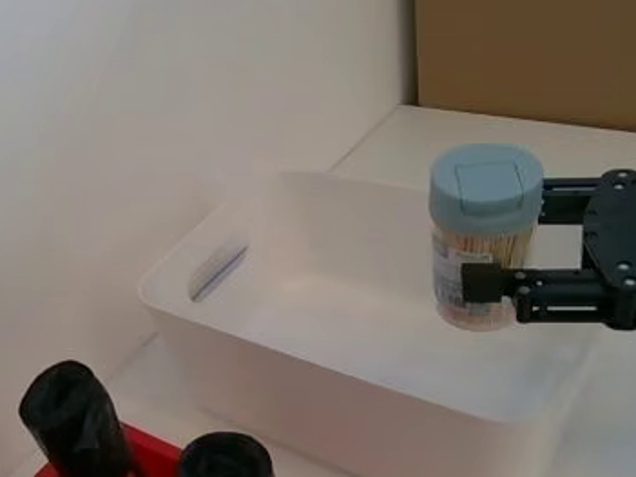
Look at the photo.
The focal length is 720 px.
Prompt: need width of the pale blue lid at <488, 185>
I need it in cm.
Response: ~4.8 centimetres

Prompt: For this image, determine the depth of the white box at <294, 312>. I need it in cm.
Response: ~63.9 centimetres

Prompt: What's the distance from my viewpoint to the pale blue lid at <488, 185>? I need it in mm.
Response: ~322 millimetres

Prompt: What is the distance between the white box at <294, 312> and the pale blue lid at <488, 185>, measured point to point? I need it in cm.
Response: ~33.0 centimetres

